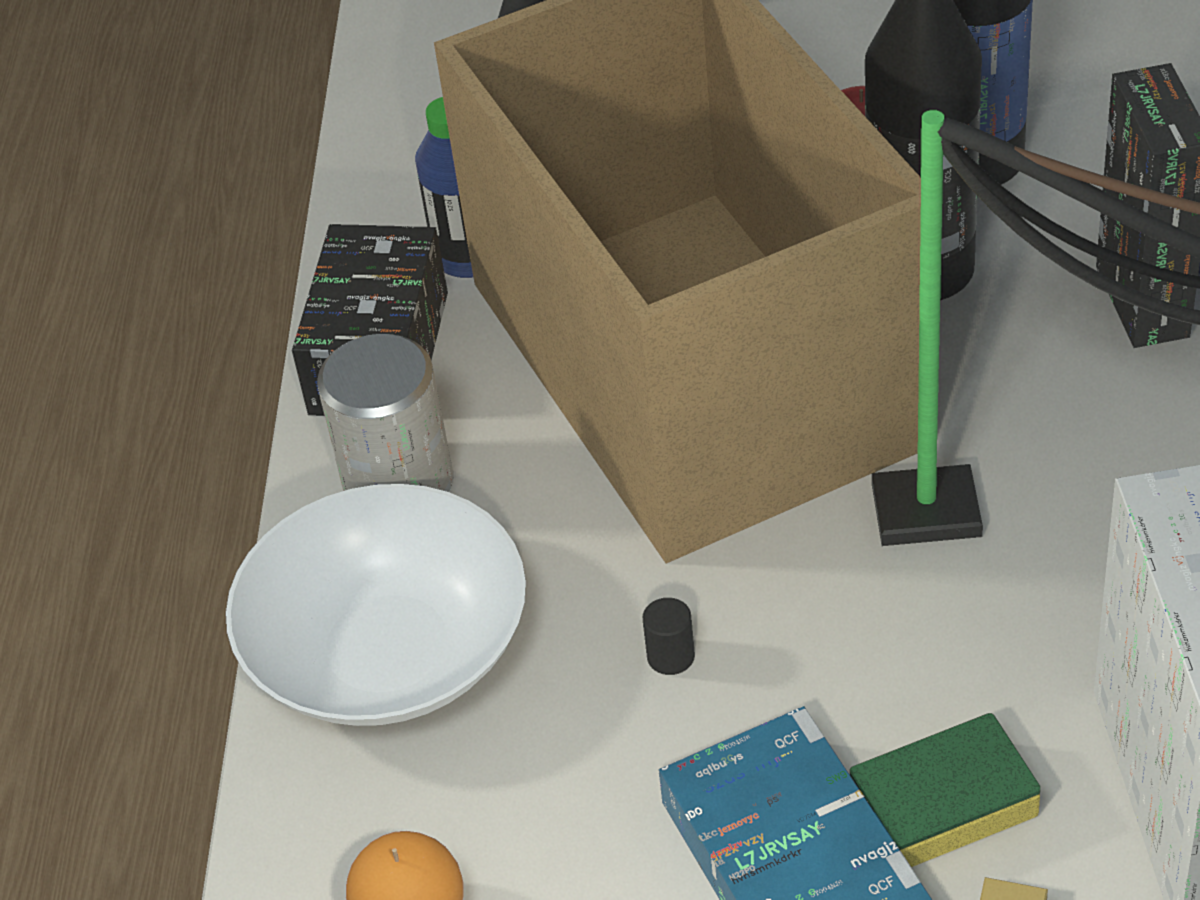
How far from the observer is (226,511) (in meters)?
2.624

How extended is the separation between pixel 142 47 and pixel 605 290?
71.73 inches

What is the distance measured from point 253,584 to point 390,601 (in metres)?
0.089

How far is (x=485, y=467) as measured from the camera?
1678 millimetres

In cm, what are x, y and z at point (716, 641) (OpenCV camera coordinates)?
(7.3, 11.9, 156.3)

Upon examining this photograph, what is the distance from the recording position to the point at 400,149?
1905mm

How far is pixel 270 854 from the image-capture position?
1.484 metres

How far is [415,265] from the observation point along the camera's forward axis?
1721mm

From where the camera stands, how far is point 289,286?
284.7 cm

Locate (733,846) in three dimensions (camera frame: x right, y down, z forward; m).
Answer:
(0.075, 0.224, 1.418)

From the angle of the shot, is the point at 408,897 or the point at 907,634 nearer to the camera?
the point at 408,897

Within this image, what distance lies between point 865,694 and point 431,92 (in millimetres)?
667

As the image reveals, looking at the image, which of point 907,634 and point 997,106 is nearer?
point 907,634

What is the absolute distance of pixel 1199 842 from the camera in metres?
1.323

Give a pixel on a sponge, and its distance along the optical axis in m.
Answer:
(949,789), 1.439 m

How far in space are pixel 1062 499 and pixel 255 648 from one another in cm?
52.3

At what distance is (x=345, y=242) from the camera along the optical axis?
1743 mm

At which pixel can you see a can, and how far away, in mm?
(385, 414), 1571 mm

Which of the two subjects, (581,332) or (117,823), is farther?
(117,823)
